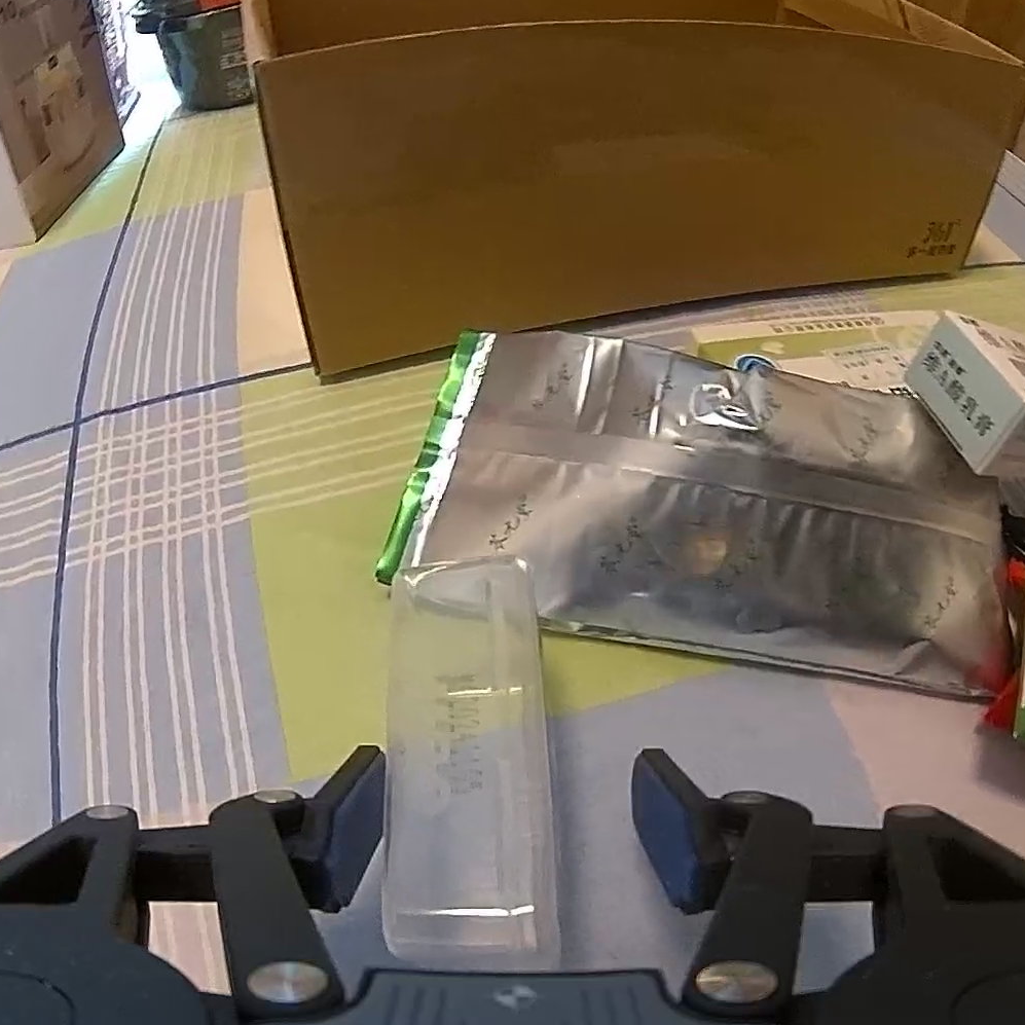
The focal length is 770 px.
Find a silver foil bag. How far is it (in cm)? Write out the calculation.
Pixel: (680, 500)
Edges: (686, 649), (743, 371)
Size in the image = √((743 - 686)² + (649 - 371)²) = 284 px
Physical size ≈ 7.6 cm
Depth = focal length · physical size / size in the image = 770 · 7.6 / 284 = 20.6 cm
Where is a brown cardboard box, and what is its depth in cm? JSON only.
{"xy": [508, 134], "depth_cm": 21.8}
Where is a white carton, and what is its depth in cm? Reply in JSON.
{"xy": [1022, 407], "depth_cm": 15.8}
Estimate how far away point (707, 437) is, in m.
0.188
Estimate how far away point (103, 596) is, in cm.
22.5
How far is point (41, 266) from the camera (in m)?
0.344
